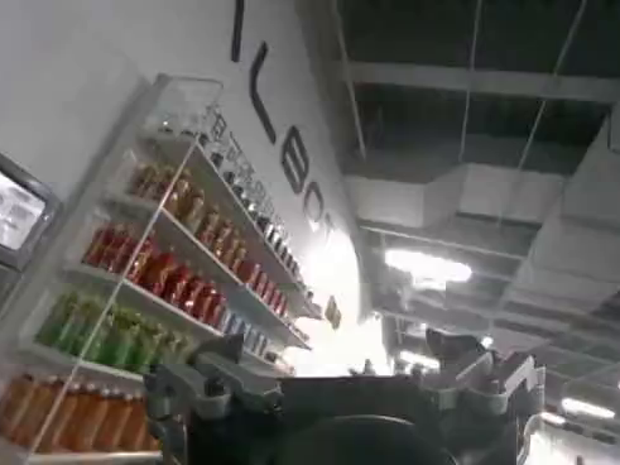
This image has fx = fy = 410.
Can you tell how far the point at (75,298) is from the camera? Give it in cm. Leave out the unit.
140.4
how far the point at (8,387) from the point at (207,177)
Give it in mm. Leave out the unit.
990
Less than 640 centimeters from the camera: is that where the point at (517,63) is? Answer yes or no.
Yes
